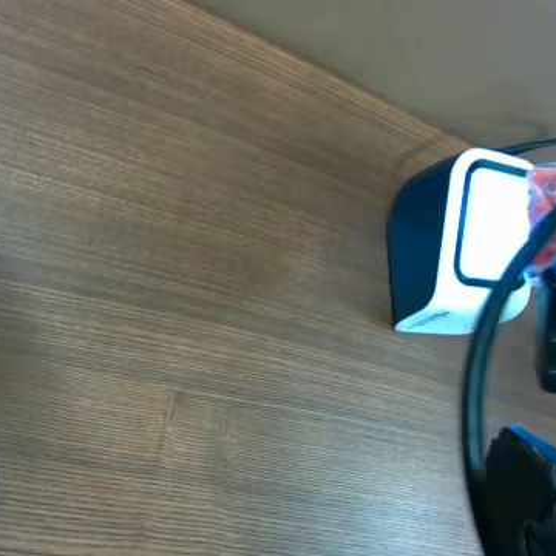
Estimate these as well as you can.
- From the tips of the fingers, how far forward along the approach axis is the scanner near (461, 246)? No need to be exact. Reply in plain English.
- For the fingertips to be even with the scanner near (461, 246), the arm must advance 24 cm.
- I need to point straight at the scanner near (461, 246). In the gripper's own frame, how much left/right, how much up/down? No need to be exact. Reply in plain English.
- The alignment correction needed for the scanner near (461, 246) in gripper coordinates is 15 cm right and 5 cm down.
